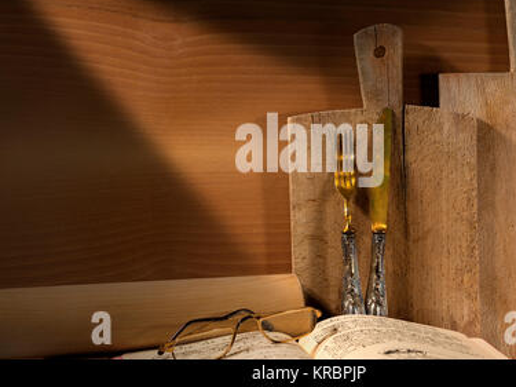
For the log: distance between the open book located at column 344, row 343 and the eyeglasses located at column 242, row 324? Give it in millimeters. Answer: 116 mm or so.
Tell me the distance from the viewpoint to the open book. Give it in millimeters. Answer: Maybe 814 mm.
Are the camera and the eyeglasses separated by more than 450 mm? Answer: Yes
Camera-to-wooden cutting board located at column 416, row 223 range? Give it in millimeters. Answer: 948 mm or so.
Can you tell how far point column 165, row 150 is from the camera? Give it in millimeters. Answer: Maybe 961 mm.
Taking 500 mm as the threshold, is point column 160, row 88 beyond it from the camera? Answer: Yes
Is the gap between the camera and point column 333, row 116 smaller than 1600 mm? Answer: Yes
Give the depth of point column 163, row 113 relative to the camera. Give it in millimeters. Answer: Point column 163, row 113 sits about 961 mm away.
